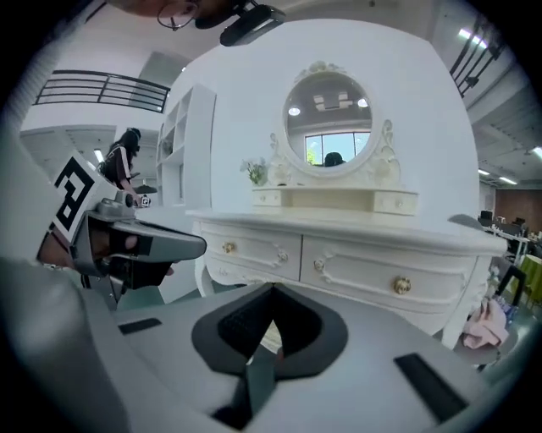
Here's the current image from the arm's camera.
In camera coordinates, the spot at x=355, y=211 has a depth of 42 centimetres.
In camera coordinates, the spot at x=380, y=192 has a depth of 37 centimetres.
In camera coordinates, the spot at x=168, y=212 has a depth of 83 centimetres.
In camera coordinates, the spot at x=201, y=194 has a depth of 106 centimetres.
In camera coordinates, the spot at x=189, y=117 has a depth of 82 centimetres.
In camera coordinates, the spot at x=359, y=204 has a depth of 46 centimetres.
